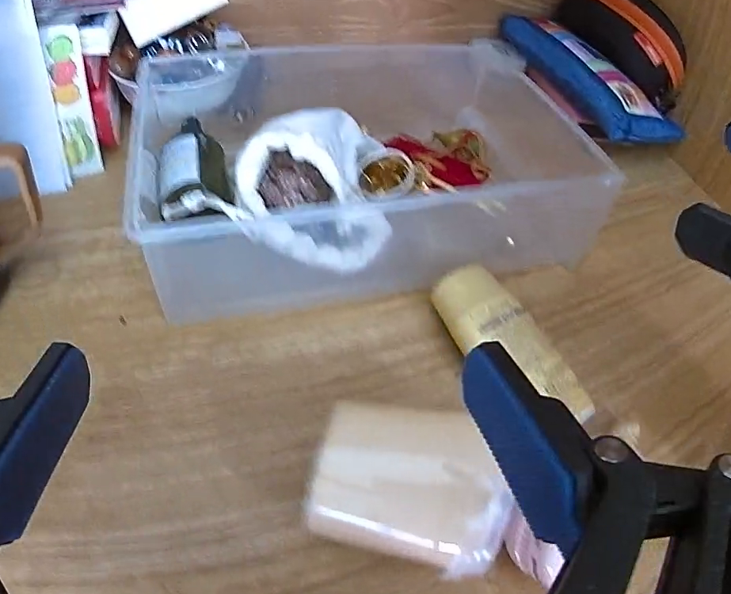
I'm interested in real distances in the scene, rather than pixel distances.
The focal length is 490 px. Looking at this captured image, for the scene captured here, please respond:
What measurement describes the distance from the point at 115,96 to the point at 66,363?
286 mm

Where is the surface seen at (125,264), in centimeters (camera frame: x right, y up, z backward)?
(-13.4, 1.5, -25.0)

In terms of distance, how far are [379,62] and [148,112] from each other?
0.162 metres

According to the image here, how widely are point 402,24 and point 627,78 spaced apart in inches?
9.01

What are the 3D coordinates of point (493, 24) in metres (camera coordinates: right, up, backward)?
(0.149, 0.281, -0.450)

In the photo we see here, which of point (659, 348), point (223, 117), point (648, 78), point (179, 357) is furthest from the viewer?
point (648, 78)

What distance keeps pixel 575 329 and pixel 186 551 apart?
234mm

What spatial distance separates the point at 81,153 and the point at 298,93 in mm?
156

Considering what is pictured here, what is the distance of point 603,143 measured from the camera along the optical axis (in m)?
0.416

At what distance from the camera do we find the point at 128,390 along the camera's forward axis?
0.678 feet

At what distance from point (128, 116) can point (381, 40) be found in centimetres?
24.9

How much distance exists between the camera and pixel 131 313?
23.2 centimetres

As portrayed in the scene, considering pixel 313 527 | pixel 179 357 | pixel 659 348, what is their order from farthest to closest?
pixel 659 348 → pixel 179 357 → pixel 313 527

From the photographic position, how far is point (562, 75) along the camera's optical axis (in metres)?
0.394

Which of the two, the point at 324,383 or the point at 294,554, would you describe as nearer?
the point at 294,554

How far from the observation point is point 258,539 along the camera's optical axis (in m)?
0.179

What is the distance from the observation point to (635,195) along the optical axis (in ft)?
1.226

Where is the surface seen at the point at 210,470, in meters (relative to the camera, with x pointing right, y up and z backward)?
(-0.063, -0.077, -0.193)

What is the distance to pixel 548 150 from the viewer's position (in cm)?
29.5

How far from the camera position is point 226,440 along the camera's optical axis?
203 millimetres

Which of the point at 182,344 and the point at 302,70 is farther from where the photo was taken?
the point at 302,70

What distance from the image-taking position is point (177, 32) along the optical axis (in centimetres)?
29.1

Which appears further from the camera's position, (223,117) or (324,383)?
(223,117)
